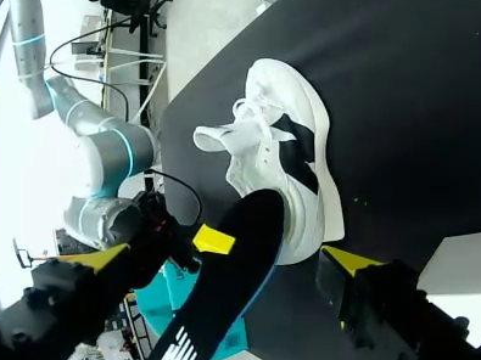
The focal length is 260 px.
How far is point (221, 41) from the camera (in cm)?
193.1
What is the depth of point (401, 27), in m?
0.22
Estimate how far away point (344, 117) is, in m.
0.30
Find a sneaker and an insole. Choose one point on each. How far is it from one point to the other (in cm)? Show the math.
Sneaker: pixel (273, 141), depth ≈ 29.3 cm
Insole: pixel (233, 279), depth ≈ 22.4 cm
Gap in the image plane ≈ 14.3 cm
Depth gap = 29.3 − 22.4 = 6.9 cm
Distance = √(gap in the image plane² + depth gap²) = √(14.3² + 6.9²) = 15.9 cm
